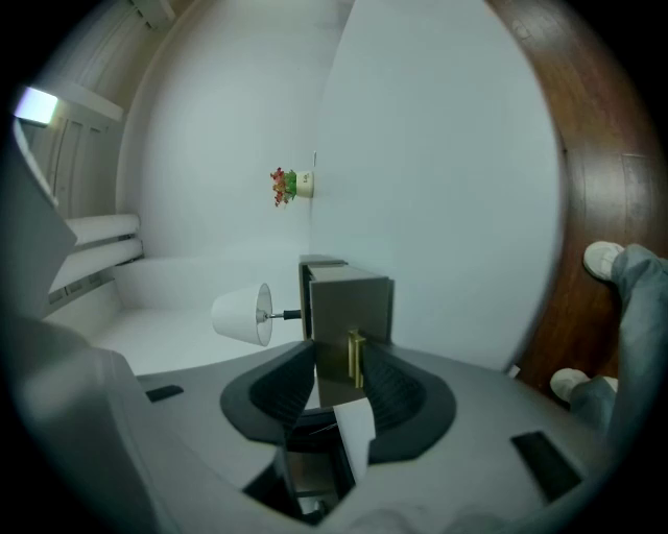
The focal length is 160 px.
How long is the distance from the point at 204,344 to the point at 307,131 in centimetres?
156.3

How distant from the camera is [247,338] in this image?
1.324 feet

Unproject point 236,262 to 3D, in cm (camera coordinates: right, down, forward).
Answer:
(-66.5, -0.9, 95.3)

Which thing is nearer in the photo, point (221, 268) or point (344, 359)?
point (344, 359)

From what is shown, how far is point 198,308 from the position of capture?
0.948 meters

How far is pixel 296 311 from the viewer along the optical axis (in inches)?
20.11

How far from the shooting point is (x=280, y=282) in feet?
3.390

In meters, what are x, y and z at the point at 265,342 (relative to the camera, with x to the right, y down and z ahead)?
(-0.223, 0.253, 0.448)

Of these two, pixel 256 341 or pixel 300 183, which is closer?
pixel 256 341

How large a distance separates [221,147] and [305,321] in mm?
1444

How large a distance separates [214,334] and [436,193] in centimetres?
109.3

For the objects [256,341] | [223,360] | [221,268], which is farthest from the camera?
[221,268]

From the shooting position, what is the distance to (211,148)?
0.860 m

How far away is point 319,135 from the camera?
17.76 inches

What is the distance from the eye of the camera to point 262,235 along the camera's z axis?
41.88 inches

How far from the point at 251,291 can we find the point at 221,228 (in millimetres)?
868

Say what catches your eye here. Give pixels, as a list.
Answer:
- brass handle (354, 357)
- drawer (366, 308)

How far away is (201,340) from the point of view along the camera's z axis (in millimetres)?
659
